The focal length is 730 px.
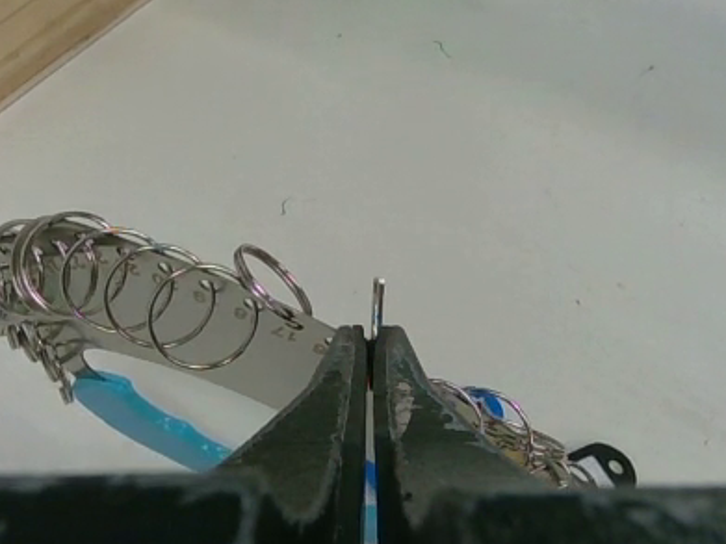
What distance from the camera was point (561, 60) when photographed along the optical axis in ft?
1.256

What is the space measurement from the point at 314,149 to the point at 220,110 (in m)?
0.058

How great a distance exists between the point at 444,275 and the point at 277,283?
0.071 meters

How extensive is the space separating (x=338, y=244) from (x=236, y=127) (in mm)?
91

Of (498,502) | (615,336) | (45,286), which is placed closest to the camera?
(498,502)

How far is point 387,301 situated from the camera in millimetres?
302

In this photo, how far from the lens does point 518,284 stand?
0.996ft

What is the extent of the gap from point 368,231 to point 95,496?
0.954 feet

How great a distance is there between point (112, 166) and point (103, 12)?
11.0 centimetres

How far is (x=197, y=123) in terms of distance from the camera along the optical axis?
36.6cm

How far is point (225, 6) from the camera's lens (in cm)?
42.1

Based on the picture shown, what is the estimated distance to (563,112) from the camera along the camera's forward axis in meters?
0.360

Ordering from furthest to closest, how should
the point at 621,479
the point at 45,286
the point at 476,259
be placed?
the point at 476,259 > the point at 621,479 > the point at 45,286

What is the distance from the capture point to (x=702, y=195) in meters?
0.327

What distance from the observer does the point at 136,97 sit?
1.245 feet

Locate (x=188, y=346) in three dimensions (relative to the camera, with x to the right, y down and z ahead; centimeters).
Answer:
(-3.6, 1.5, 15.1)

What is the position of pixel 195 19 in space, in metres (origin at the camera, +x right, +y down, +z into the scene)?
(-0.096, -0.146, 0.415)

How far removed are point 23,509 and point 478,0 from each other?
425 millimetres

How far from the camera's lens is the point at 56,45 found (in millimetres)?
386

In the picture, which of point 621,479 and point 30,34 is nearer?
point 621,479

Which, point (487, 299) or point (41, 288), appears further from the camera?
point (487, 299)

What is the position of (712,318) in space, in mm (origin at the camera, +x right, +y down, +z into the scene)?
(142, 19, 291)

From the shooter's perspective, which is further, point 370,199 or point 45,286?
point 370,199
